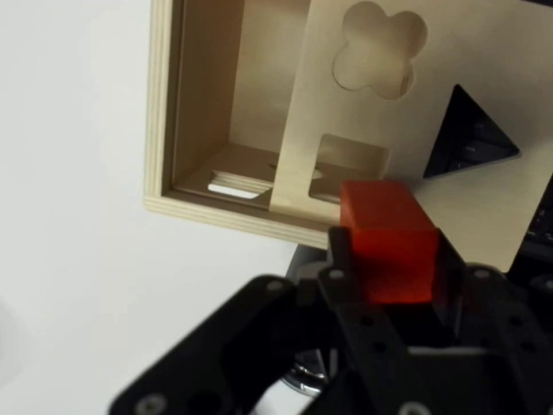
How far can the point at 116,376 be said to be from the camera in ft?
1.538

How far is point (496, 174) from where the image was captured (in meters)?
0.202

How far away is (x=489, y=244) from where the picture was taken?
0.707ft

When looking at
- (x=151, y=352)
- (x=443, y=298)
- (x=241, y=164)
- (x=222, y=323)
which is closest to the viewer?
(x=222, y=323)

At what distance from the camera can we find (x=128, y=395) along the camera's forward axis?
0.085 meters

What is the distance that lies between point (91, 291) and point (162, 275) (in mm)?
80

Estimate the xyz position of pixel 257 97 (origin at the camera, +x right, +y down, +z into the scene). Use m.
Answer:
(-0.014, -0.085, 0.330)

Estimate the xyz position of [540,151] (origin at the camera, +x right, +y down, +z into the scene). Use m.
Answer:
(0.127, -0.027, 0.195)

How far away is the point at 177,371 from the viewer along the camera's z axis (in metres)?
0.090

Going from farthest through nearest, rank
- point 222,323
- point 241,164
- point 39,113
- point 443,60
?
point 39,113, point 241,164, point 443,60, point 222,323

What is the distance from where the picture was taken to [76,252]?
1.370 ft

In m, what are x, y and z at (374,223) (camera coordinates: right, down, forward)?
(0.035, 0.006, 0.151)

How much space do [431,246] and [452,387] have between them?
6.8cm

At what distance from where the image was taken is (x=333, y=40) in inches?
7.70

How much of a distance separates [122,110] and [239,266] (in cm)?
16.5

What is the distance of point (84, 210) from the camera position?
399 millimetres

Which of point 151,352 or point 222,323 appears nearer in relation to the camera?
point 222,323

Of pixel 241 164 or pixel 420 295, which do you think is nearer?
pixel 420 295

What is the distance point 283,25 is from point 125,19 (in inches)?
4.76

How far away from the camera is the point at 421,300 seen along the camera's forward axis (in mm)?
151

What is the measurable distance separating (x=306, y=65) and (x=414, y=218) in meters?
0.094

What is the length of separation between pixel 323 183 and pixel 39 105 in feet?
0.883
